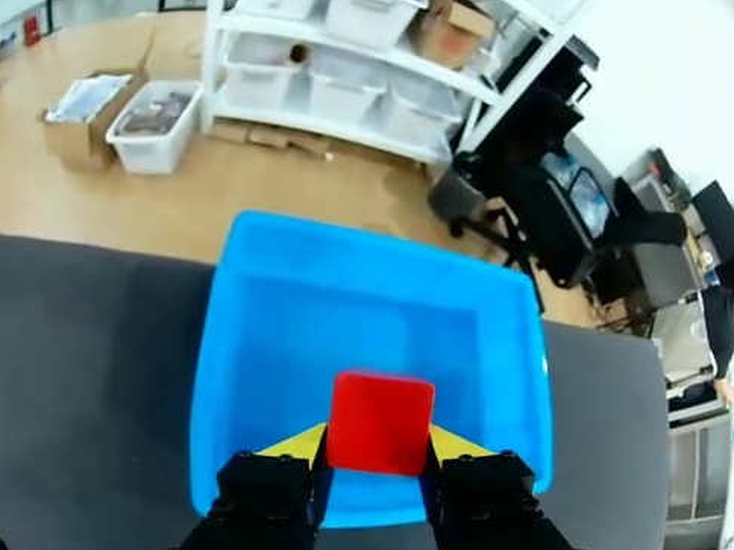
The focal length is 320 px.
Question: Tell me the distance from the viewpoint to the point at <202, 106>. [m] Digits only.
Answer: 1.081

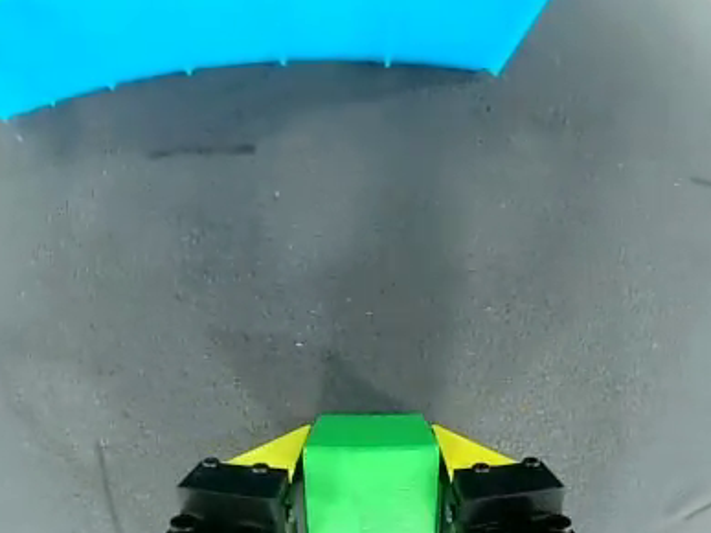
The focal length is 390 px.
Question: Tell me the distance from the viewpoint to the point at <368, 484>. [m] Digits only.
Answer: 0.076

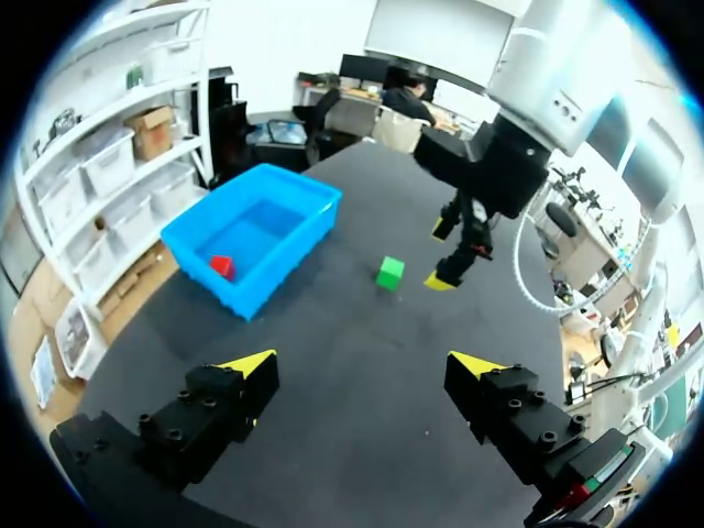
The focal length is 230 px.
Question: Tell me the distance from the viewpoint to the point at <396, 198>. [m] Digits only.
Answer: 0.511

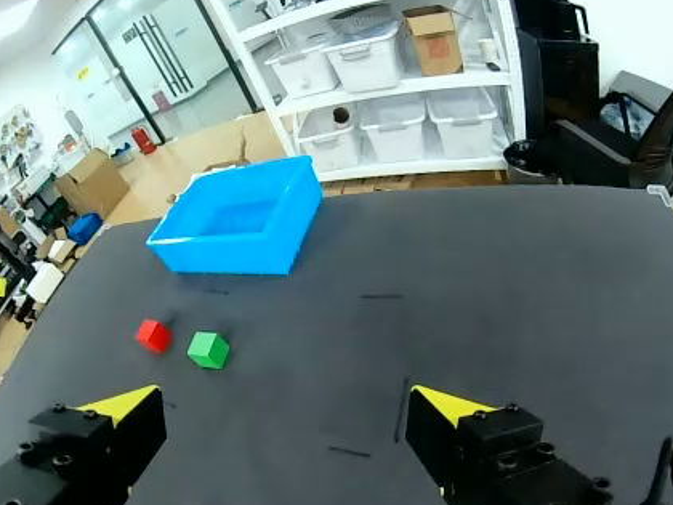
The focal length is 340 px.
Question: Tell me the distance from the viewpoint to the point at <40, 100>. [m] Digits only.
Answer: 3.089

